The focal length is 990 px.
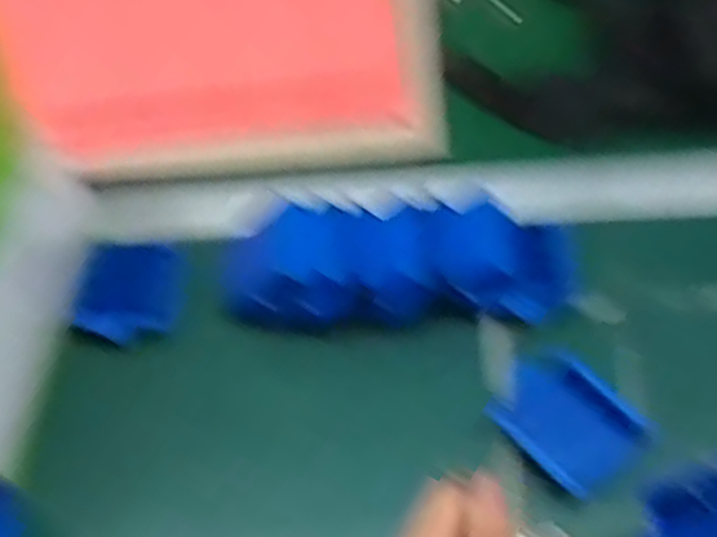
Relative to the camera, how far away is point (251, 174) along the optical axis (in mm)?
721

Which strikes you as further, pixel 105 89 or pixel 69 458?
pixel 105 89

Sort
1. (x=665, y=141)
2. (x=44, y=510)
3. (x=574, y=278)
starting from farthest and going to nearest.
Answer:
(x=665, y=141), (x=574, y=278), (x=44, y=510)

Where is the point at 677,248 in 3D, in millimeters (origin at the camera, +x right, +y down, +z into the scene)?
(211, -13, 643)

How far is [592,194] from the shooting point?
0.691 meters

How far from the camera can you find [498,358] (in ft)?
2.002

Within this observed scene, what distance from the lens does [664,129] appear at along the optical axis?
701 millimetres

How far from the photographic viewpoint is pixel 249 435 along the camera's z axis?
0.605 metres

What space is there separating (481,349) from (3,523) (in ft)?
0.982

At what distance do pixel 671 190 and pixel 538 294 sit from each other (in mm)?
144

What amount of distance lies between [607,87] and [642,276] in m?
0.161

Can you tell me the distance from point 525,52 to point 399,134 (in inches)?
4.98

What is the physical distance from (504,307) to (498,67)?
243mm

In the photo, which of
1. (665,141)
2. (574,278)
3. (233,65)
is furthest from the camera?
(233,65)

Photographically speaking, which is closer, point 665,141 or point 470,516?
point 470,516

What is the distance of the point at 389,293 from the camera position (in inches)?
24.13

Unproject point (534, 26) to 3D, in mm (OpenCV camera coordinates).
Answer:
(143, -197, 796)

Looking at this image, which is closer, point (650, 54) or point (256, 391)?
point (256, 391)

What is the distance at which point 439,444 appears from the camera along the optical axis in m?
0.597

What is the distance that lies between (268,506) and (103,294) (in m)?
0.183

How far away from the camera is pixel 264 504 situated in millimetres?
588

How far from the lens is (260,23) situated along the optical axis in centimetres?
96.0

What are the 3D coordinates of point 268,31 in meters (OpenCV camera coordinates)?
(-0.088, -0.230, 0.961)
